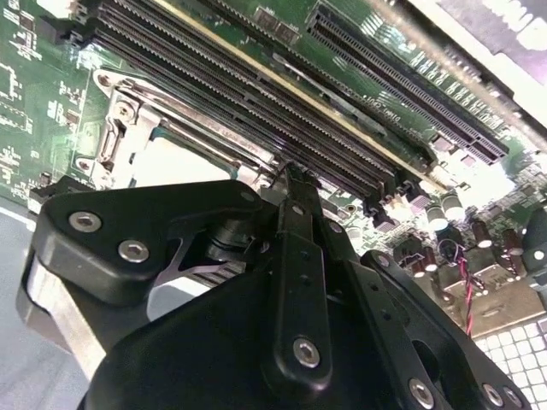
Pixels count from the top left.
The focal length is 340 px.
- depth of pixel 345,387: 6.6 centimeters
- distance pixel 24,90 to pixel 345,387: 17.5 centimeters
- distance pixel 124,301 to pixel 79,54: 11.4 centimeters
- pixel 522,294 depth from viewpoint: 15.9 centimeters
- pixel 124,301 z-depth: 6.9 centimeters
